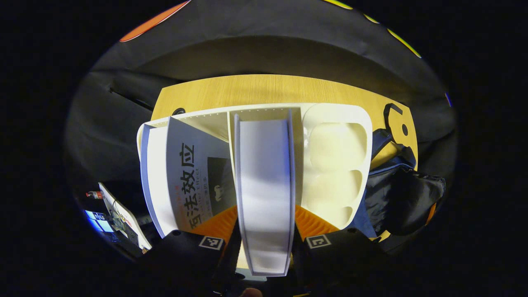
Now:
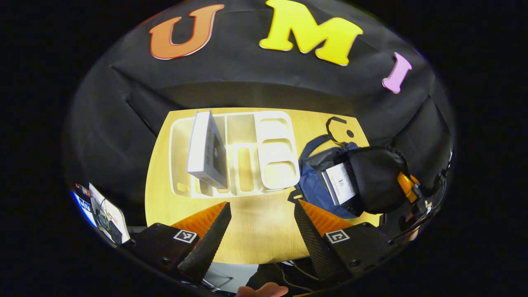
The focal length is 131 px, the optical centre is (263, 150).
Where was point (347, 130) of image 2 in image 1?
[402, 124]
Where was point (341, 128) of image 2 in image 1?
[397, 120]
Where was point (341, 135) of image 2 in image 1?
[397, 131]
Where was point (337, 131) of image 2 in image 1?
[394, 124]
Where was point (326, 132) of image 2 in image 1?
[383, 124]
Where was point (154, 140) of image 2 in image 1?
hidden
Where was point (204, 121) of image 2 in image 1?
[164, 169]
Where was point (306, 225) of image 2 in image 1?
on the gripper
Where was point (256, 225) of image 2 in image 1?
hidden
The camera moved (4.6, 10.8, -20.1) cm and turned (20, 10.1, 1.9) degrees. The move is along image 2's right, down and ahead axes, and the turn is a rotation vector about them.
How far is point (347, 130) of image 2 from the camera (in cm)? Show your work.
Match in image 1: (402, 124)
Lens distortion: too large to triangulate
Depth by eye: about 60.0 cm
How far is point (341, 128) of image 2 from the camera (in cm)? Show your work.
Match in image 1: (397, 120)
Lens distortion: too large to triangulate
Depth by eye: about 60.1 cm
